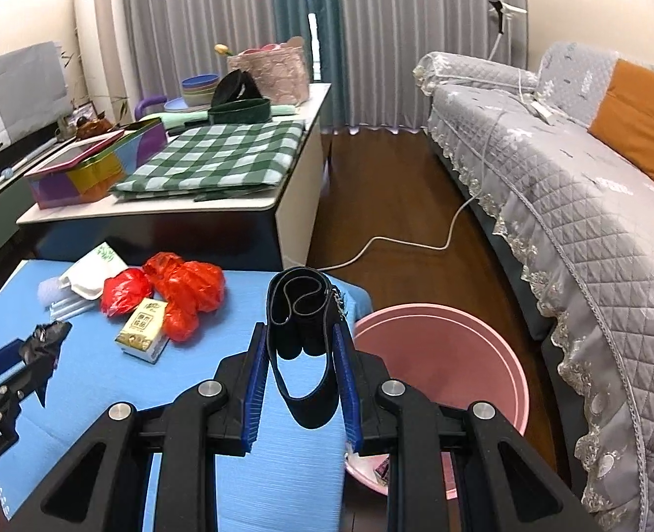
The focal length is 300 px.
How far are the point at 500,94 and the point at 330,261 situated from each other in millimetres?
1204

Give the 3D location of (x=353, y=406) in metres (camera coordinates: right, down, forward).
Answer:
(0.007, 0.037, 0.073)

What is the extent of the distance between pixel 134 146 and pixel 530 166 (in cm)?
82.8

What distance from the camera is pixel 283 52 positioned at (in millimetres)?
670

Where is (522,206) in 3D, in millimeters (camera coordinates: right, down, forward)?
(474, -138, 609)

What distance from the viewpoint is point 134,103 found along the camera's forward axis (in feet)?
5.118

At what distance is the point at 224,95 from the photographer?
0.633 meters

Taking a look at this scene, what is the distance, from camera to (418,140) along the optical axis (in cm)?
177.6

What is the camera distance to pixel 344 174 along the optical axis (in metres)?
1.362

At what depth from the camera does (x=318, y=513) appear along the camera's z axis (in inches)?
7.01

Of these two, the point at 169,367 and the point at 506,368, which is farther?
the point at 506,368

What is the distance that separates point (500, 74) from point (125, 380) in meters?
1.871

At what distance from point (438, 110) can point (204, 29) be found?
5.446ft

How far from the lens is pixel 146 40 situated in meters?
1.496

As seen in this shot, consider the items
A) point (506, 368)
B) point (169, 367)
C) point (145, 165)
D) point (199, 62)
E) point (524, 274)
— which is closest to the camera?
point (169, 367)

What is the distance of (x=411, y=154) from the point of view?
1.552 metres

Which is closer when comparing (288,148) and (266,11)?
(288,148)

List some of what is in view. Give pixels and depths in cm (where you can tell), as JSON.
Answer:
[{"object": "small tissue pack", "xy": [143, 330], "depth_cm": 28.2}, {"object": "folded black band", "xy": [301, 325]}, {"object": "grey-covered sofa", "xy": [572, 212]}, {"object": "pink bin", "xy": [488, 345], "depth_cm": 34.6}]
